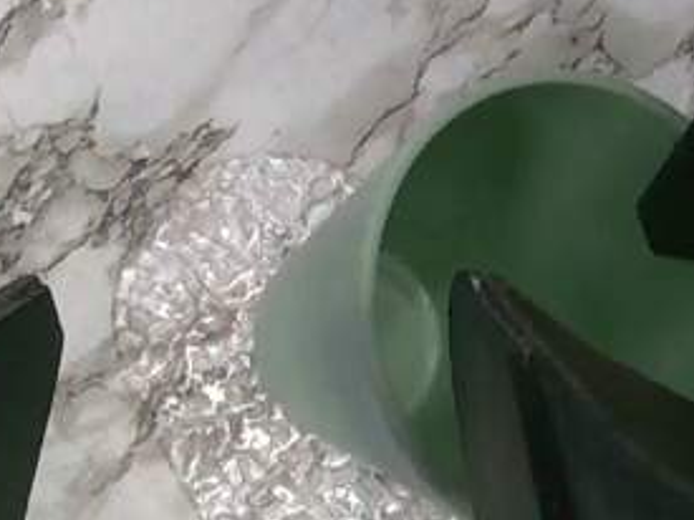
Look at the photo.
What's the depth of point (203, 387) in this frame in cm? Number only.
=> 36.5
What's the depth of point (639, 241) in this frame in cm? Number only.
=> 21.6
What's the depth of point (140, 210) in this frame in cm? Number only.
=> 37.4
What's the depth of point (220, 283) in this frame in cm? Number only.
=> 36.6
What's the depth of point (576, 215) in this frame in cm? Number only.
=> 22.5
